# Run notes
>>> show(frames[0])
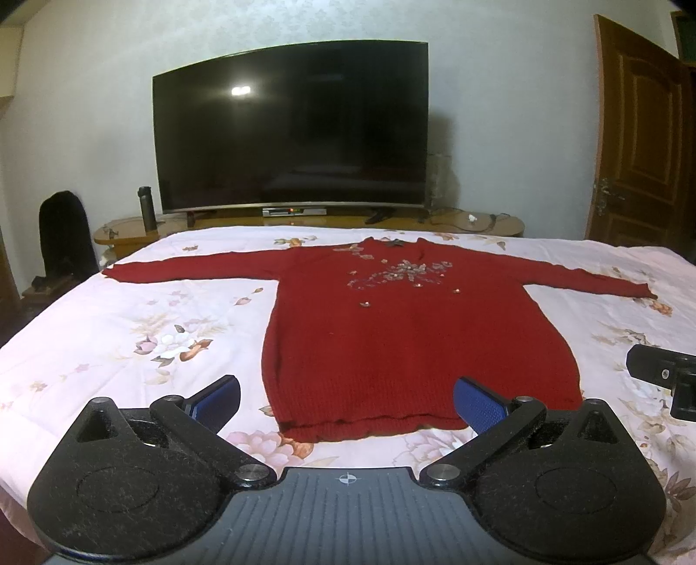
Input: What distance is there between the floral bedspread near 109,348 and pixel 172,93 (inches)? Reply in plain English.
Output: Just about 50.3 inches.
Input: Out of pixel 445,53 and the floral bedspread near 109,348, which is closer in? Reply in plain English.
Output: That's the floral bedspread near 109,348.
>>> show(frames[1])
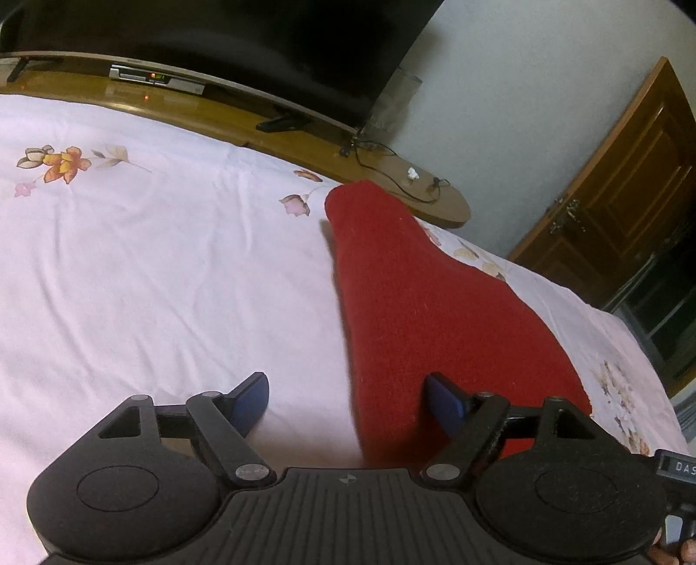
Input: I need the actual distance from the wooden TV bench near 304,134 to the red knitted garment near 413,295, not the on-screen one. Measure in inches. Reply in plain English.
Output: I'd say 27.2 inches.
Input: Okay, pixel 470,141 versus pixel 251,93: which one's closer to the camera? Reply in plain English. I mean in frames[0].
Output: Pretty sure it's pixel 251,93.
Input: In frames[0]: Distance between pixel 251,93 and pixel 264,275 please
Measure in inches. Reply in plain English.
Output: Roughly 37.5 inches.
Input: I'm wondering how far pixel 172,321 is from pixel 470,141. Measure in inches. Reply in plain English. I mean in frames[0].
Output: About 57.7 inches, straight-line.
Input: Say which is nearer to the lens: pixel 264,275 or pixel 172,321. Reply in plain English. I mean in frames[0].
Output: Pixel 172,321 is in front.
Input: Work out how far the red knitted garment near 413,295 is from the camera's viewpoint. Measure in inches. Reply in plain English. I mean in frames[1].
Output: 7.1 inches, roughly.
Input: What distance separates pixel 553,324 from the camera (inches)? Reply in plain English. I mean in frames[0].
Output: The camera is 16.7 inches from pixel 553,324.
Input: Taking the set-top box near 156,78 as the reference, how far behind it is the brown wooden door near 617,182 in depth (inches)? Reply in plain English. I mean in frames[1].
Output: Estimated 19.2 inches.
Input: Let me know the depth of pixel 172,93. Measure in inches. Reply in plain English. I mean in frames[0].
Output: Around 41.8 inches.
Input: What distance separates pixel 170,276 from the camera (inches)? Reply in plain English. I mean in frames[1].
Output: The camera is 6.6 inches from pixel 170,276.
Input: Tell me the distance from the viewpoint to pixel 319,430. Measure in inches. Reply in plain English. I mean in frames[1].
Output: 6.1 inches.
